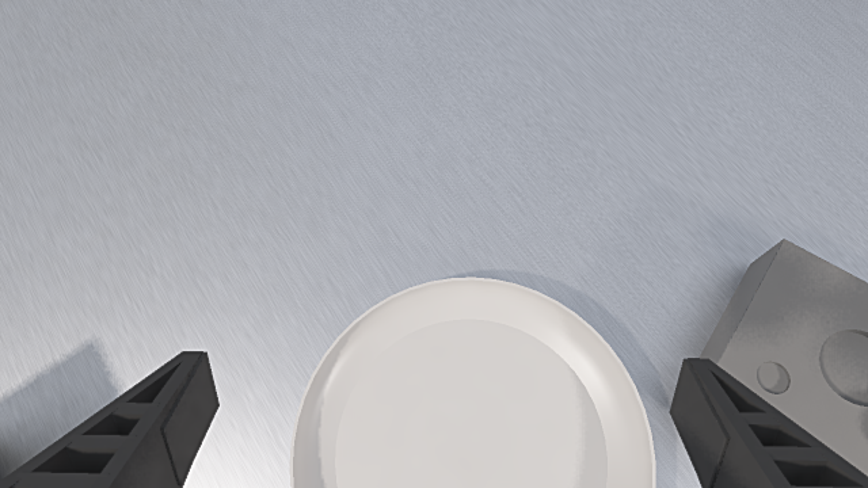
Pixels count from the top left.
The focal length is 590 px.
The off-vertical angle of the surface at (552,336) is 63°.
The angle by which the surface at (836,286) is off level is 0°.
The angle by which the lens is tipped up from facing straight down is 21°.
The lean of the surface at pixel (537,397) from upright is 90°.
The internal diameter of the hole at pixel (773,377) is 18 millimeters.
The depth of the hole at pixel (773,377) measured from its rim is 3 millimeters.
